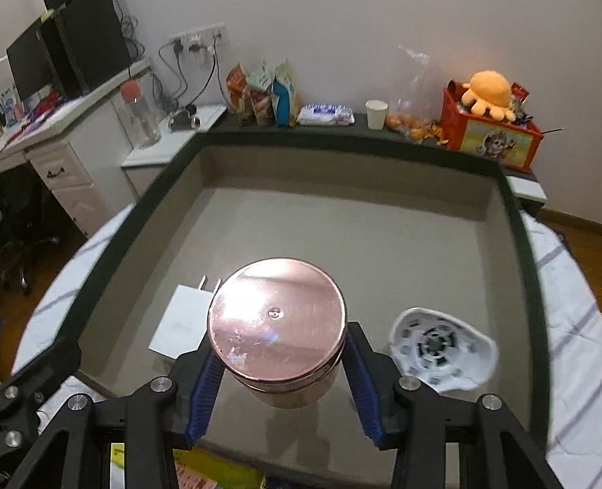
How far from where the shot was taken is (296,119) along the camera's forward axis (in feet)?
3.214

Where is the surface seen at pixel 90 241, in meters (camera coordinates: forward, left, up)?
(0.266, 0.232, 0.006)

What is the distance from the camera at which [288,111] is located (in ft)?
3.045

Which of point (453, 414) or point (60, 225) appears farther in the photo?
point (60, 225)

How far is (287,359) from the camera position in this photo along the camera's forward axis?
0.086m

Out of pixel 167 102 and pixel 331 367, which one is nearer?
pixel 331 367

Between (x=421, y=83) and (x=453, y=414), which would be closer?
(x=453, y=414)

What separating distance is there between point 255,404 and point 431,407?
0.123 metres

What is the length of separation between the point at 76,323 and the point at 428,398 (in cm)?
19.9

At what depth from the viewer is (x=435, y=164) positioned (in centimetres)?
22.5

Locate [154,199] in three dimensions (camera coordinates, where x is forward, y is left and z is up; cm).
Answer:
(21.7, 11.9, 3.8)

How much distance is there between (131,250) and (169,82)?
45.12 inches

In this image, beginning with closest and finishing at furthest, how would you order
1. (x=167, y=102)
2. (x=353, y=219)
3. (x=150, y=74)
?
(x=353, y=219)
(x=150, y=74)
(x=167, y=102)

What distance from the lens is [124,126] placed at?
2.923ft

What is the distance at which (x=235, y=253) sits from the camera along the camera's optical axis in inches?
9.11

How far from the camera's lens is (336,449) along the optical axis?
0.445ft

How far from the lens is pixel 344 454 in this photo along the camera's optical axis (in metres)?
0.134

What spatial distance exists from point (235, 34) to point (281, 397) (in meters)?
1.135

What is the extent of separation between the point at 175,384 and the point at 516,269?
20.5 cm

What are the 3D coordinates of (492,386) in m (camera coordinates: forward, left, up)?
(0.145, -0.127, -0.090)

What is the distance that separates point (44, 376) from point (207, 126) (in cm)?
106.4

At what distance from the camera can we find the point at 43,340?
183mm

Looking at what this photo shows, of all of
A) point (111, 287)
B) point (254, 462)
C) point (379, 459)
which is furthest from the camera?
point (111, 287)
